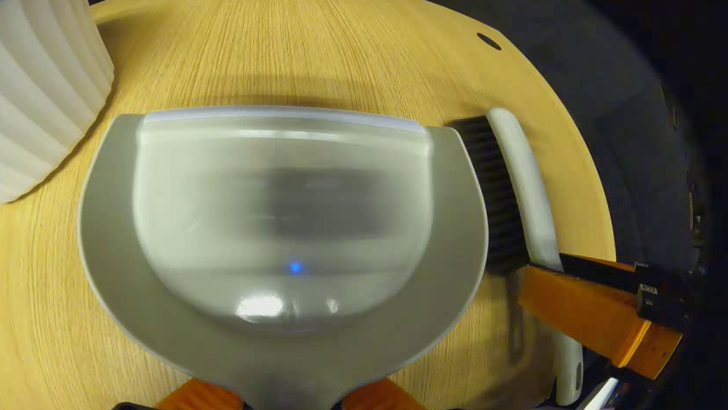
Is the spot at (367, 168) or the dustpan at (280, 216) the nearer one?
dustpan at (280, 216)

what depth is the spot at (155, 121) at
In mm, please. Leave out the unit.
122

What is the depth value of the spot at (292, 210)? In mm, please. Leave out the unit.
143

The spot at (316, 262) closer than 200 millimeters to the lens?
Yes.

How far is the spot at (131, 195) from where the picture was taken? In mm, please. Leave out the unit.
113

